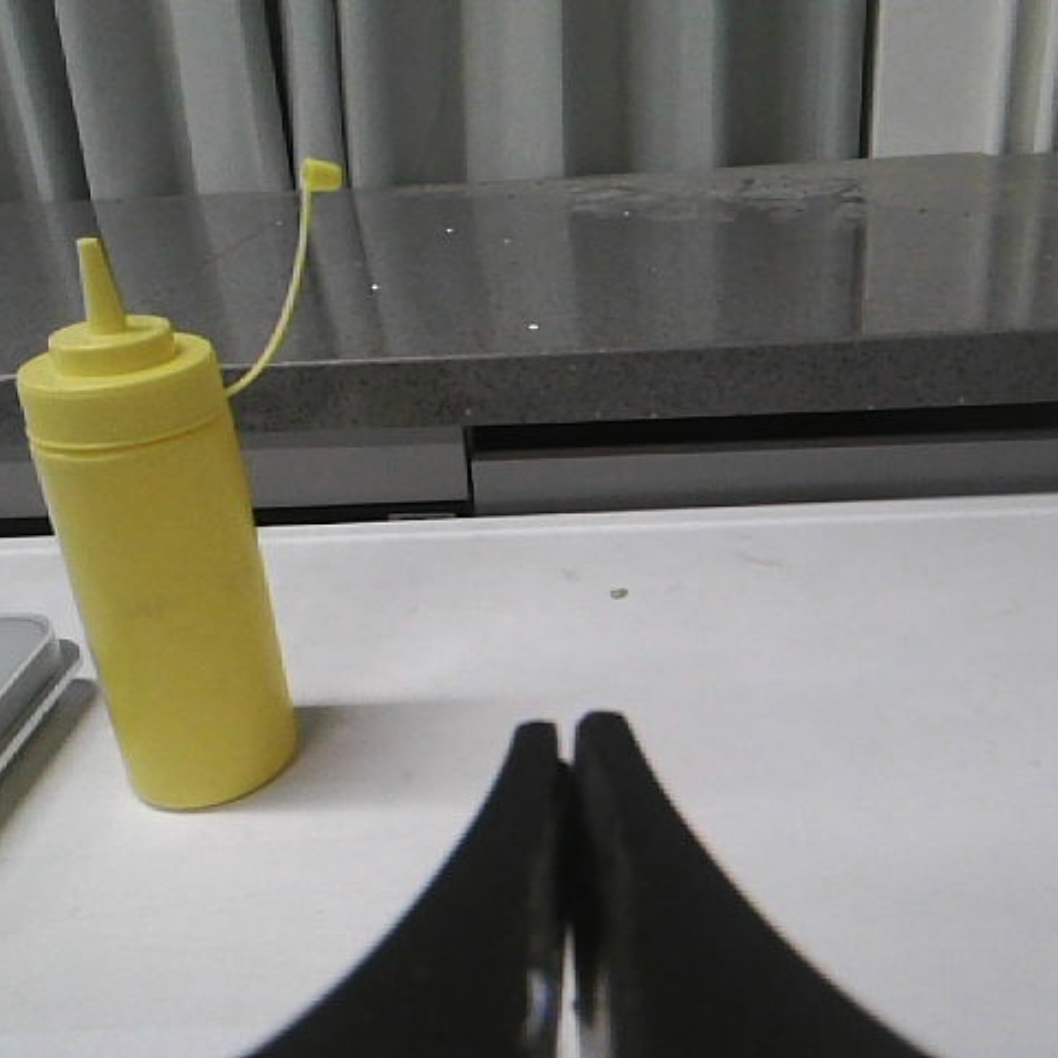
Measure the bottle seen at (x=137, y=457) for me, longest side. 200mm
